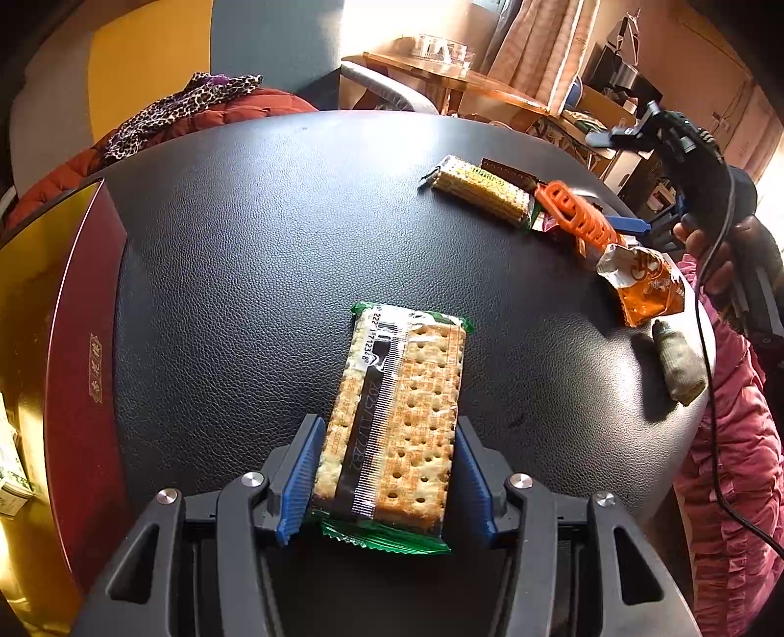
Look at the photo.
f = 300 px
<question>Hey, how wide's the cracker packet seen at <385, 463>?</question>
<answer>4.7 cm</answer>
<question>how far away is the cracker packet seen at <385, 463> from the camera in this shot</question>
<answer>10.1 cm</answer>
